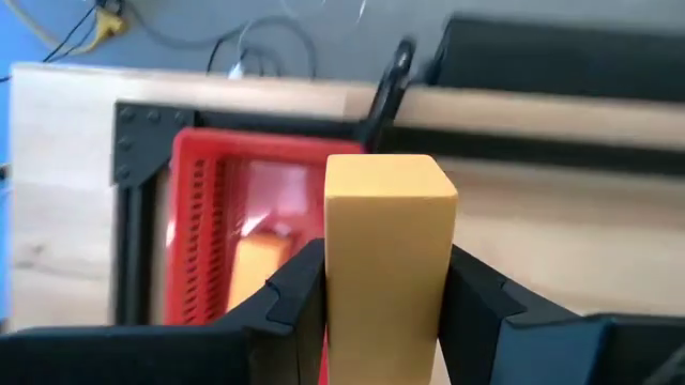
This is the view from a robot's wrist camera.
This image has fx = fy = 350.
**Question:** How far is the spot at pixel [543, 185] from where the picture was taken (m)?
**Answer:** Around 0.229 meters.

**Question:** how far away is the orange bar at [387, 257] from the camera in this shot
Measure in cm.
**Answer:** Around 8.0 centimeters.

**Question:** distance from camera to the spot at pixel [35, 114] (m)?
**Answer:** Around 0.273 meters.

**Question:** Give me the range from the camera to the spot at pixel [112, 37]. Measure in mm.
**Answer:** Around 1104 millimeters.

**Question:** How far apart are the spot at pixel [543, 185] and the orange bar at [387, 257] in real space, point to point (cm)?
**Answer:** Around 19.4 centimeters.

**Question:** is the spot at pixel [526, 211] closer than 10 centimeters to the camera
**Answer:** Nope.

